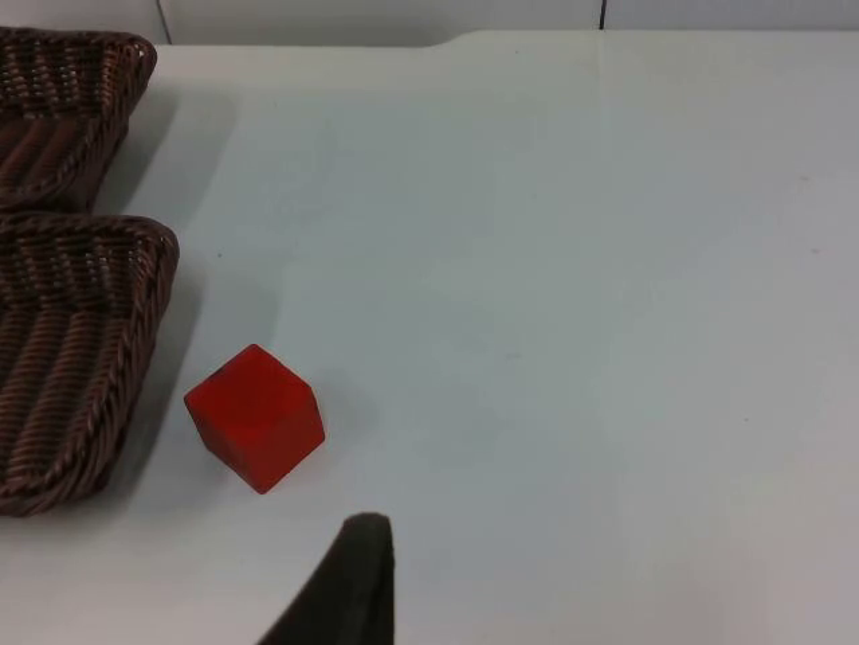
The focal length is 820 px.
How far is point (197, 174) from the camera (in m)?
0.619
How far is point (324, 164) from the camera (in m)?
0.619
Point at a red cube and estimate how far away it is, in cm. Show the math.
Position in the image: (255, 413)
Opposite edges: (218, 370), (298, 462)
Apparent span = √((298 − 218)² + (462 − 370)²) = 122 px
True span ≈ 6.6 cm
Depth = focal length × true span / apparent span = 820 × 6.6 / 122 = 44.4 cm
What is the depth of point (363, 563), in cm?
9.8
